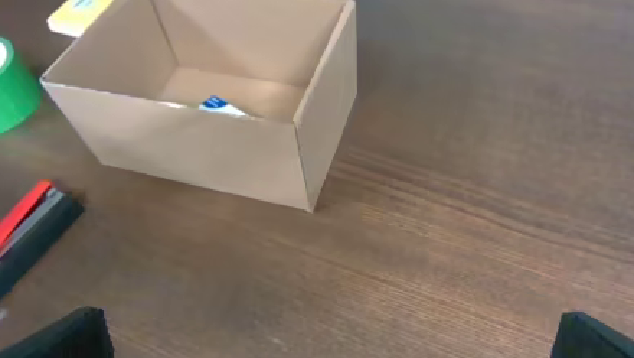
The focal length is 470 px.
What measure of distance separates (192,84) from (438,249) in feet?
0.932

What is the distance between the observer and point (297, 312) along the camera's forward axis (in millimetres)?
319

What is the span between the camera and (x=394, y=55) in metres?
0.460

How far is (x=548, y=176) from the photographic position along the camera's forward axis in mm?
361

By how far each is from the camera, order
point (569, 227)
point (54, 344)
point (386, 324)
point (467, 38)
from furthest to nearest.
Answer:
point (467, 38) > point (569, 227) > point (386, 324) > point (54, 344)

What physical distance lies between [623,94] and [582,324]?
0.404 meters

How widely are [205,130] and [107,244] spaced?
0.130 m

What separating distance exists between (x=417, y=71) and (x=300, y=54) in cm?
11.6

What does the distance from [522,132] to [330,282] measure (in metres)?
0.208

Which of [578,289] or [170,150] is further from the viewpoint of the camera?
[170,150]

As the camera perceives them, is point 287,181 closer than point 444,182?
Yes

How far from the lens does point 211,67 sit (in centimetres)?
46.1

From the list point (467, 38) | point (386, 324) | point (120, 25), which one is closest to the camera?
point (386, 324)

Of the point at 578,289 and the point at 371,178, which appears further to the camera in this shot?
the point at 371,178

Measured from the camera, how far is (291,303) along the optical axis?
323 millimetres

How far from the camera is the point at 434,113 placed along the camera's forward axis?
1.346 ft

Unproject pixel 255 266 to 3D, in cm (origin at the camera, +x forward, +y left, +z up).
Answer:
(34.2, 4.4, -6.3)

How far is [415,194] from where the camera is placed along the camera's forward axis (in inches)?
14.32

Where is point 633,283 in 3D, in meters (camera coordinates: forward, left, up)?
(0.307, -0.212, -0.070)

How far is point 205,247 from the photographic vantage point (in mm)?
354

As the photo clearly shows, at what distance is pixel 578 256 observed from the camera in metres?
0.322

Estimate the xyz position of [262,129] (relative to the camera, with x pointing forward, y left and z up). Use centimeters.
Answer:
(29.2, 3.3, 3.1)

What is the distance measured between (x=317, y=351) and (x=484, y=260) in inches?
5.15
